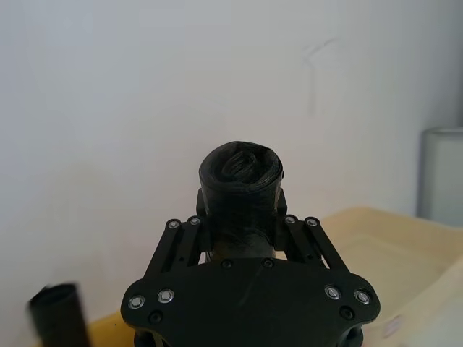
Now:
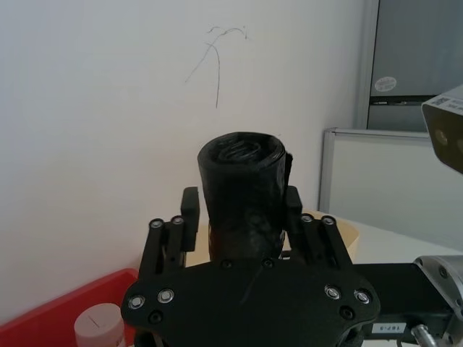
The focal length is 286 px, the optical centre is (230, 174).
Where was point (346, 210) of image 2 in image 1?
[455, 218]
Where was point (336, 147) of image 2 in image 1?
[440, 149]
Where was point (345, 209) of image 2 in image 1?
[454, 216]
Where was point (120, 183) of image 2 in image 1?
hidden
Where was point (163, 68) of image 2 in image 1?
[261, 91]
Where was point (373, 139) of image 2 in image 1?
out of view
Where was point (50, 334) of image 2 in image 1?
hidden
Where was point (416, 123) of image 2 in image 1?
out of view
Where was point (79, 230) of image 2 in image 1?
hidden
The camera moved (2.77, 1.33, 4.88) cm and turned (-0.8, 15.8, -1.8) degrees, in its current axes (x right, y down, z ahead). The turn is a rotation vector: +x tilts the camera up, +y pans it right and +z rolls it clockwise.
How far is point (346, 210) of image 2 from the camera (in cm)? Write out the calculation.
In image 1: (455, 218)
Lens distortion: small
Without the rotation = (455, 218) rotated by (0.8, -15.8, 1.8) degrees = (346, 212)
Parallax in y = 212 − 210 = 2 px, too small to triangulate
Depth by eye ≈ 101.4 cm
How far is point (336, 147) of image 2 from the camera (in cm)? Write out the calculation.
In image 1: (440, 149)
Lens distortion: small
Without the rotation = (440, 149) rotated by (0.8, -15.8, 1.8) degrees = (338, 153)
Parallax in y = 153 − 147 = 6 px, too small to triangulate
Depth by eye ≈ 99.8 cm
